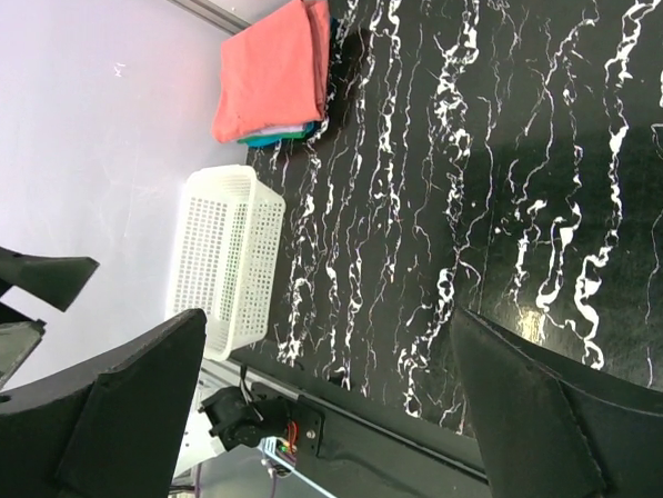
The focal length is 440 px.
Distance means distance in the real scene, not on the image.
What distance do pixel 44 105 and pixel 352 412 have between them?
2.404 ft

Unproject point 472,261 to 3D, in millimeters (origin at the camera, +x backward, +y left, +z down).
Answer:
(-554, -180, 16)

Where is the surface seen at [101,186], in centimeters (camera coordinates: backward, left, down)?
(-82.4, 43.6, -11.9)

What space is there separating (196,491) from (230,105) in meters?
0.825

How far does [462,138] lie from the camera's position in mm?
591

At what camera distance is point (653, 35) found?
0.447 metres

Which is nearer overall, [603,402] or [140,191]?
[603,402]

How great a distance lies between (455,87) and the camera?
61.0 cm

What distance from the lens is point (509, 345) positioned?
10.4 cm

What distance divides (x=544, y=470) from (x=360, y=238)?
617 mm

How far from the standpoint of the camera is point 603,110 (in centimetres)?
47.0

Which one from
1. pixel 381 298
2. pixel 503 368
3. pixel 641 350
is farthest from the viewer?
pixel 381 298

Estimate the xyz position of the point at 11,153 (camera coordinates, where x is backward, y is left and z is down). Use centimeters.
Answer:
(-72.4, 53.5, -15.9)

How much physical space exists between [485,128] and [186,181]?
2.075 feet

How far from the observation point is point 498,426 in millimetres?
108

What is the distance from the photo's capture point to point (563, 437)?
77 millimetres

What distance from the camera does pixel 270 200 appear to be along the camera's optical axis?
2.682ft

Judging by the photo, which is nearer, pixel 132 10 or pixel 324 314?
pixel 324 314

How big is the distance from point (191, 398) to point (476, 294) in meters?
0.469

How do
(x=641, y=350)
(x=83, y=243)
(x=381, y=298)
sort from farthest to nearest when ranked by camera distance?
(x=83, y=243), (x=381, y=298), (x=641, y=350)

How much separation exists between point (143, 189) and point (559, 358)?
903mm

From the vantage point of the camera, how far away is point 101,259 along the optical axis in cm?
83.3

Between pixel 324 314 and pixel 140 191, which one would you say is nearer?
pixel 324 314
